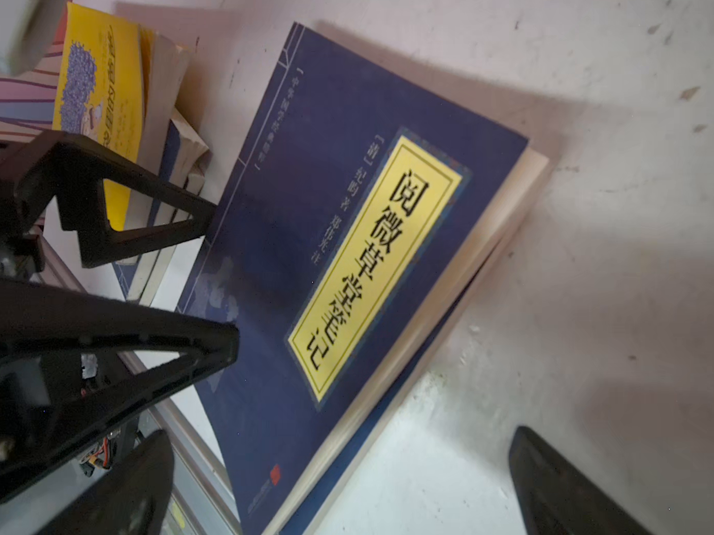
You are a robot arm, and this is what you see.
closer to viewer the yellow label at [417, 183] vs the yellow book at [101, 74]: the yellow label
